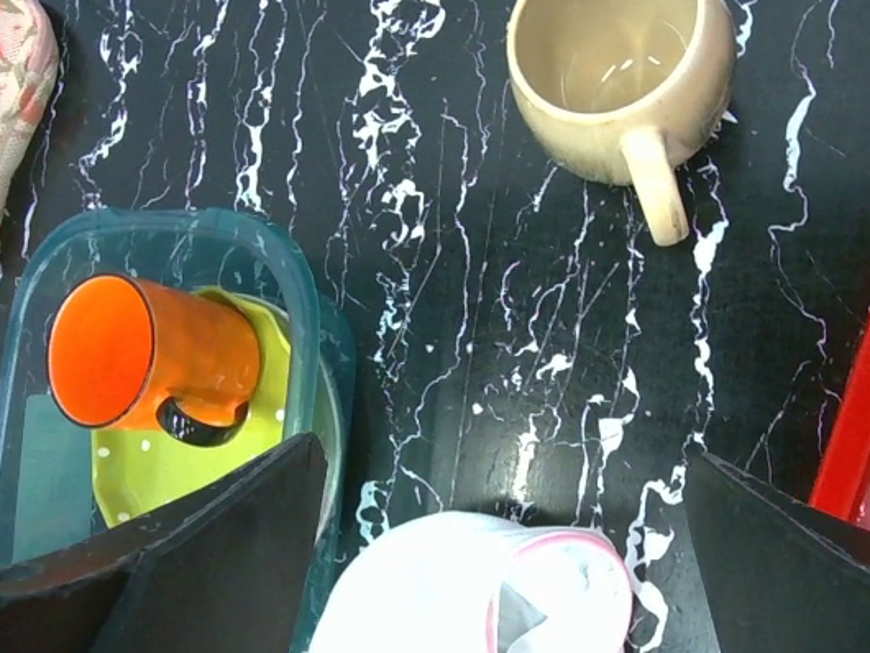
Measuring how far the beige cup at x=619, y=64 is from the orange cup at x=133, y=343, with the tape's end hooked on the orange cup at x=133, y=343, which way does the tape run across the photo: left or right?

Right.

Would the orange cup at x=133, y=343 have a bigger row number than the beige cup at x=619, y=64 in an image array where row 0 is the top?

Yes.

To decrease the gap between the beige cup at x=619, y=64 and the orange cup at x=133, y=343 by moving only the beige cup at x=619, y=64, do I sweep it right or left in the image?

Left.

